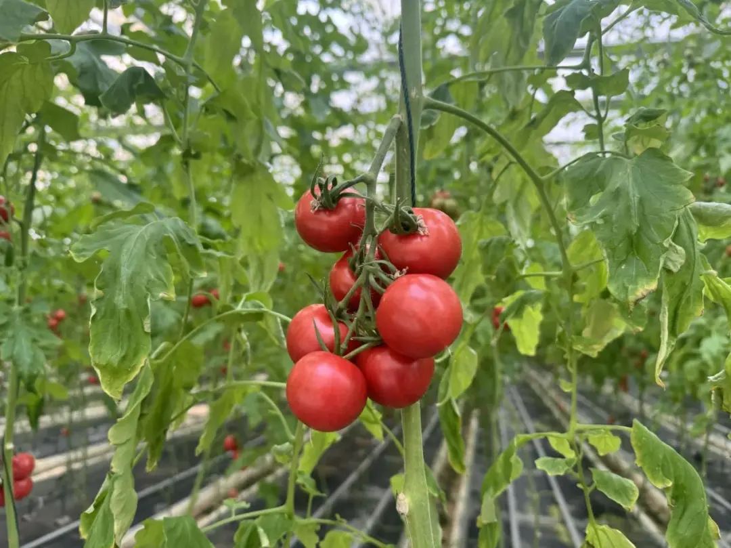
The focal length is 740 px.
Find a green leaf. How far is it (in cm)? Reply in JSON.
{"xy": [133, 290], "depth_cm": 59.4}
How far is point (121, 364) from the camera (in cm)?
59.4
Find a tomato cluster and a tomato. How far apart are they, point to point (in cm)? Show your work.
Tomato cluster: at (378, 327), depth ≈ 54.0 cm
Tomato: at (419, 315), depth ≈ 51.8 cm
Difference across the image ≈ 3.0 cm
Depth difference = 54.0 - 51.8 = 2.2 cm
Distance = √(difference across the image² + depth difference²) = √(3.0² + 2.2²) = 3.7 cm
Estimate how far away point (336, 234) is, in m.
0.571
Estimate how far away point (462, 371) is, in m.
0.840
